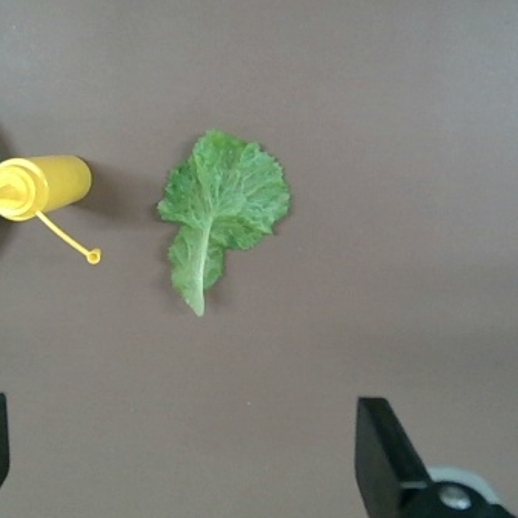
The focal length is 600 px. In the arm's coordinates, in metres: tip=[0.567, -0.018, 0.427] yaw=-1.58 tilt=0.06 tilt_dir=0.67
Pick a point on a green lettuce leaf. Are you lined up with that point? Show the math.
Green lettuce leaf: pixel (223, 200)
Spot straight below the gripper: (226, 225)
Error right in the image ≈ -0.002 m
Error up in the image ≈ 0.024 m
Image right, in the arm's axes = (cos(yaw), sin(yaw)) = (cos(-1.58), sin(-1.58)) = (-0.009, -1.000)
Image up, in the arm's axes = (-sin(yaw), cos(yaw)) = (1.000, -0.009)
Move = error right × image right + error up × image up = -0.002 × (-0.009, -1.000) + 0.024 × (1.000, -0.009) = (0.024, 0.002) m
Goal = tip + move = (0.567, -0.018) + (0.024, 0.002) = (0.591, -0.016) m
Length of the move = √(0.024² + 0.002²) = 0.024 m
Lined up (within 0.02 m)? 0.024 ≥ 0.02, so no
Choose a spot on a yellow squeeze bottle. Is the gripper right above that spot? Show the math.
Yellow squeeze bottle: pixel (39, 188)
Spot straight below the gripper: (226, 225)
Error right in the image ≈ -0.137 m
Error up in the image ≈ 0.045 m
Image right, in the arm's axes = (cos(yaw), sin(yaw)) = (cos(-1.58), sin(-1.58)) = (-0.009, -1.000)
Image up, in the arm's axes = (-sin(yaw), cos(yaw)) = (1.000, -0.009)
Move = error right × image right + error up × image up = -0.137 × (-0.009, -1.000) + 0.045 × (1.000, -0.009) = (0.046, 0.137) m
Goal = tip + move = (0.567, -0.018) + (0.046, 0.137) = (0.613, 0.119) m
Length of the move = √(0.046² + 0.137²) = 0.145 m
Lined up (within 0.02 m)? 0.145 ≥ 0.02, so no
